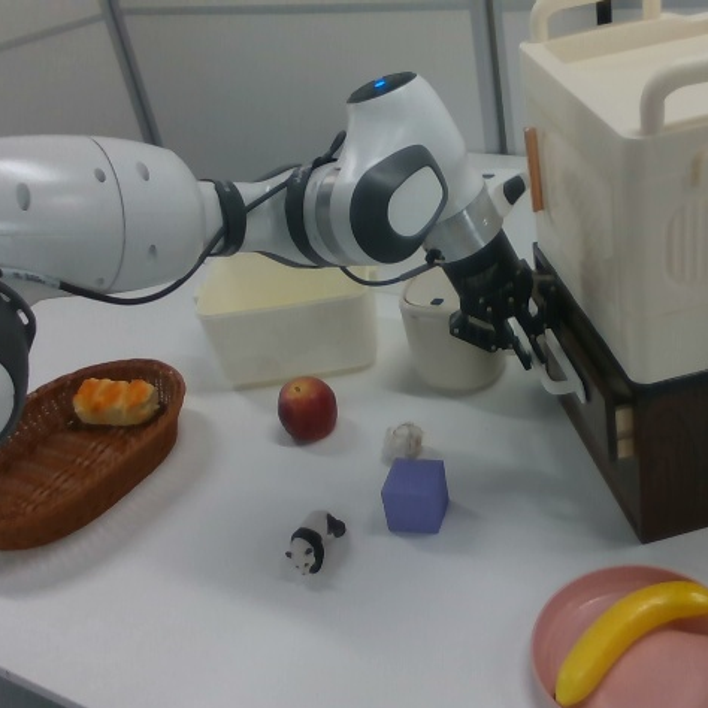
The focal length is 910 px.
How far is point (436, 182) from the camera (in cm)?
80.7
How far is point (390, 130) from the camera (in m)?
0.792
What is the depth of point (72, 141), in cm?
59.6
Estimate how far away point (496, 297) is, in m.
0.954
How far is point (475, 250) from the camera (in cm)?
88.3
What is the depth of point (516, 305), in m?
0.952
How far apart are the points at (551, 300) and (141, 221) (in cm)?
47.4
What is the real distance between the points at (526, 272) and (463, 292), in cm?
7.6
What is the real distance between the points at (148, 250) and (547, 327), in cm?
47.8
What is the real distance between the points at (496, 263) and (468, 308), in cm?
7.5
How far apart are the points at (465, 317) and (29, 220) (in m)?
0.499
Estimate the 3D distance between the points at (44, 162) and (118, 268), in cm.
8.0
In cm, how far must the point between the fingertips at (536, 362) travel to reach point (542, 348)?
2.5
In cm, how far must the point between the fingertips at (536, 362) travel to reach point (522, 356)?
2.8
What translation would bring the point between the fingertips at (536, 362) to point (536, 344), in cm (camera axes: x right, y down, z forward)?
-0.2, -2.0, -2.7
